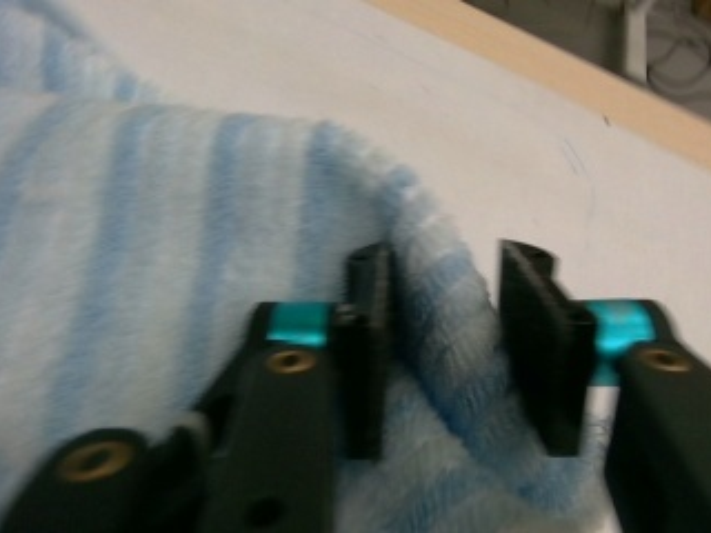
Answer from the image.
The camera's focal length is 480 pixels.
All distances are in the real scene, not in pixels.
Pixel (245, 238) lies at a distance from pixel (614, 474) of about eighty-six millimetres.
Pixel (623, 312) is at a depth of seventy-six millimetres.
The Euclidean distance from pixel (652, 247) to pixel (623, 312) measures one hundred thirty-six millimetres.
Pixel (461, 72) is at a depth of two hundred eighteen millimetres.
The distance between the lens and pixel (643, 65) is one thousand three hundred twenty-nine millimetres.
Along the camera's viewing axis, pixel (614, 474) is sixty-six millimetres out.
